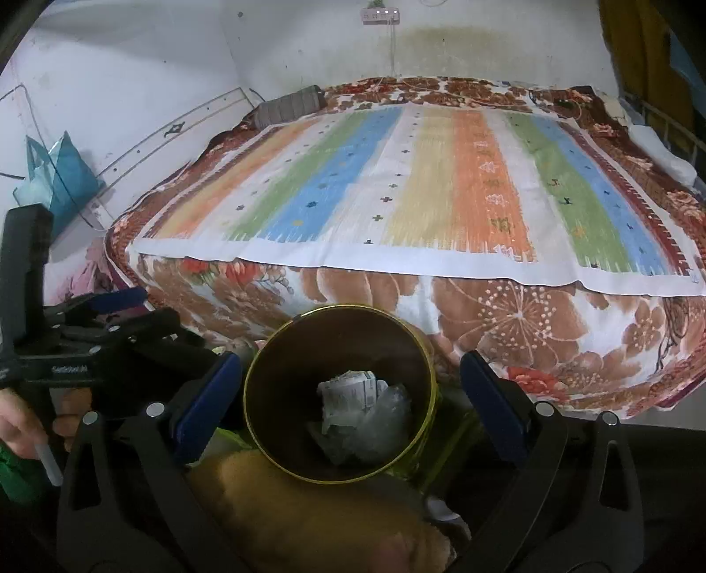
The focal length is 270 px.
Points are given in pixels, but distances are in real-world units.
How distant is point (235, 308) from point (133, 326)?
45.5 centimetres

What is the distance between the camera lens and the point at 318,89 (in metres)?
1.216

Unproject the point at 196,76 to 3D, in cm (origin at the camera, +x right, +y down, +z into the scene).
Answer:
(-87.6, -115.3, 102.6)

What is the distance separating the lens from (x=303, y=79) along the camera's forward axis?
1.248 m

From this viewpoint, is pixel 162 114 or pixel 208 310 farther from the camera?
pixel 162 114

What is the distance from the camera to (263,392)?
35.8 cm

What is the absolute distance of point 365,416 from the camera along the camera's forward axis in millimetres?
434

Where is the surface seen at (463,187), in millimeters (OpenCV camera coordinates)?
(205, -166, 441)

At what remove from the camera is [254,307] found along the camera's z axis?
0.505 metres

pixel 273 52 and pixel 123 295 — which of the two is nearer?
pixel 123 295

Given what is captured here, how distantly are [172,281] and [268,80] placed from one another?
1.429 m

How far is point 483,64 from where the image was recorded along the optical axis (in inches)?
33.52

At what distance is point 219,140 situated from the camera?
3.679ft

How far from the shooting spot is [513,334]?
0.291 metres

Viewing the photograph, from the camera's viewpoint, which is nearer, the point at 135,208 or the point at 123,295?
the point at 123,295

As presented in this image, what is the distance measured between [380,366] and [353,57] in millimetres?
1443

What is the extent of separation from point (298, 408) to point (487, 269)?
1.258 feet

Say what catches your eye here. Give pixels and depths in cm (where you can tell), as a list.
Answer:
- teal bag (57,171)
- yellow-brown fabric (309,507): 21.5 cm
- striped cover (419,185): 47.0 cm
